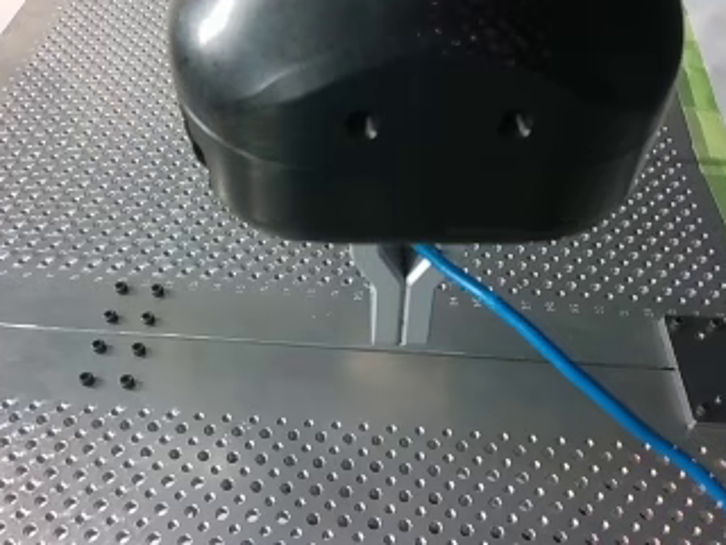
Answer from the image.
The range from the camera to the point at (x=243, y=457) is 47.4 cm.
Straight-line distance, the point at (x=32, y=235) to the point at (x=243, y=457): 29.9 cm.
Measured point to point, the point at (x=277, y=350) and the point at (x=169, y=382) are 8.5 cm apart.
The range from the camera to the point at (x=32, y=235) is 61.1 cm.
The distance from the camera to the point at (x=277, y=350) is 53.5 cm.
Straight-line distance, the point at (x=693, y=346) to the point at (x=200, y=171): 46.5 cm.
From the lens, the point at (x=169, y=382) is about 51.3 cm away.
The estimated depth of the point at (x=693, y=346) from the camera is 54.8 cm.
